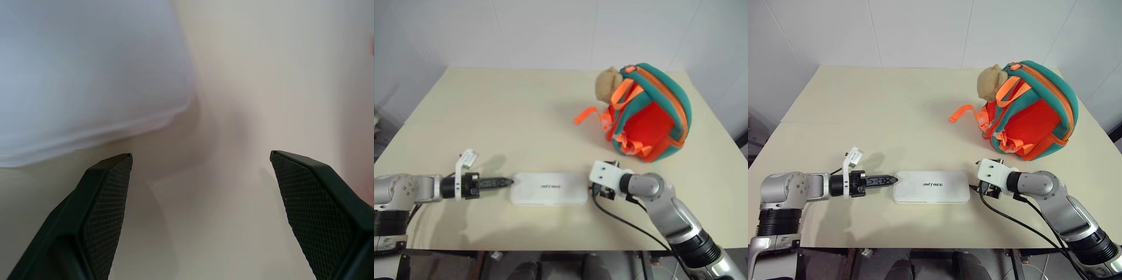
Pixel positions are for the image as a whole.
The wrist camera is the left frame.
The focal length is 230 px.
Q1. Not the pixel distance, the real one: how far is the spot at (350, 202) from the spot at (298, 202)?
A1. around 2.0 centimetres

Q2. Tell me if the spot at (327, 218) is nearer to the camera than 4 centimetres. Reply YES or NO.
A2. NO

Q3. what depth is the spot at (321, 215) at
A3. around 6.6 centimetres

